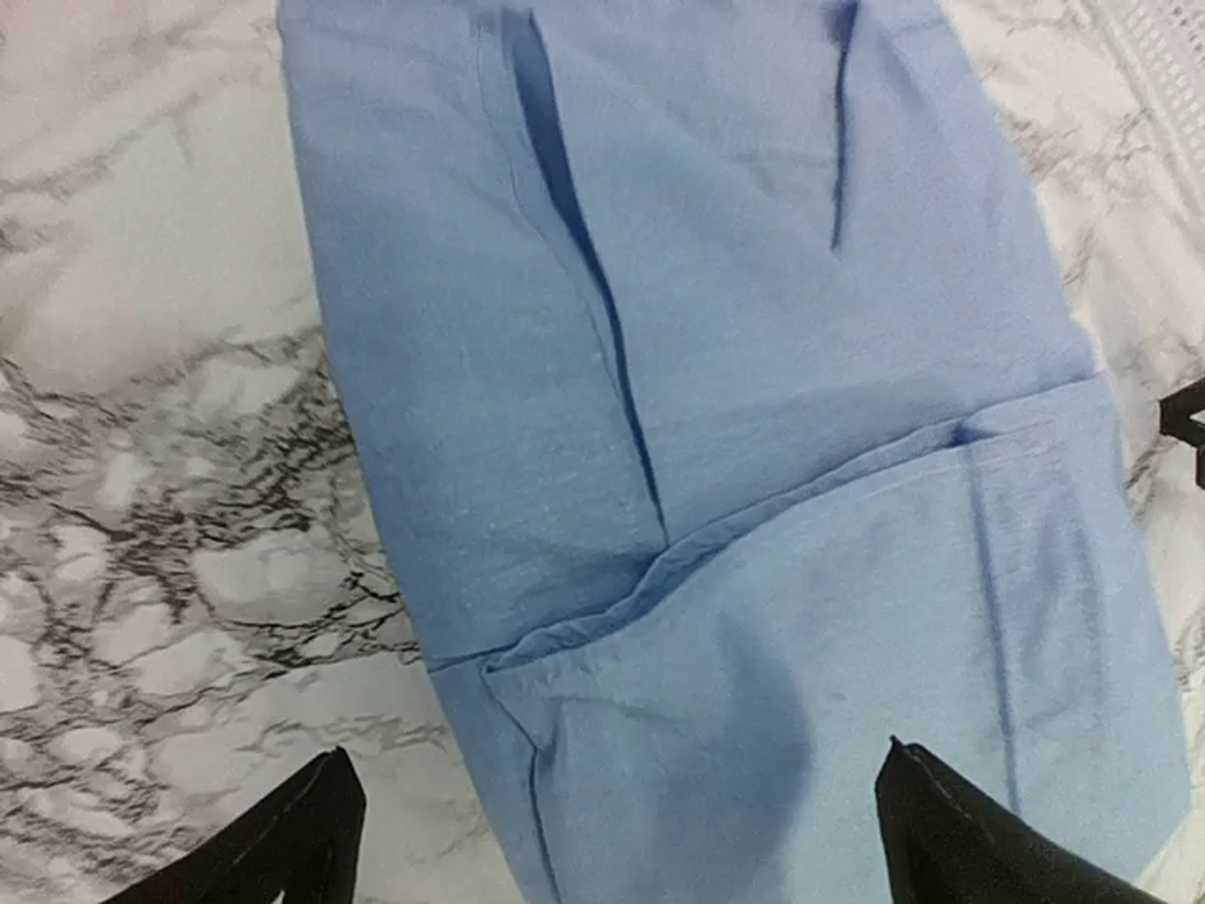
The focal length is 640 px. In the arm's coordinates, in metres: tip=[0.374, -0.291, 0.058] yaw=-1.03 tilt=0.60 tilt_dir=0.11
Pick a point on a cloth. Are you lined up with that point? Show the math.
Cloth: at (729, 413)
Where the gripper would land, going straight down: (568, 723)
Offset right in the picture ≈ 0.042 m
Offset up in the picture ≈ 0.072 m
Picture right, in the arm's axes = (cos(yaw), sin(yaw)) = (cos(-1.03), sin(-1.03)) = (0.515, -0.857)
Picture up, in the arm's axes = (-sin(yaw), cos(yaw)) = (0.857, 0.515)
Move = offset right × picture right + offset up × picture up = 0.042 × (0.515, -0.857) + 0.072 × (0.857, 0.515) = (0.083, 0.001) m
Target = tip + move = (0.374, -0.291) + (0.083, 0.001) = (0.457, -0.290) m
Distance to move = √(0.083² + 0.001²) = 0.083 m
Lined up (within 0.02 m)? 0.083 ≥ 0.02, so no
